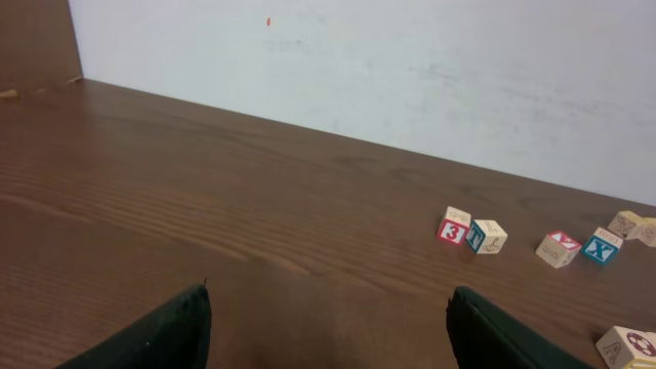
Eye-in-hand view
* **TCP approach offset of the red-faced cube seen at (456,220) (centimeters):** 26
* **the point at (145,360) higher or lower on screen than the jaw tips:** lower
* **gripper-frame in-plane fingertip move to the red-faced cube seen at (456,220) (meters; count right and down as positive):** 0.15, 0.14
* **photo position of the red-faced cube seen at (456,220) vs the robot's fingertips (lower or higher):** higher
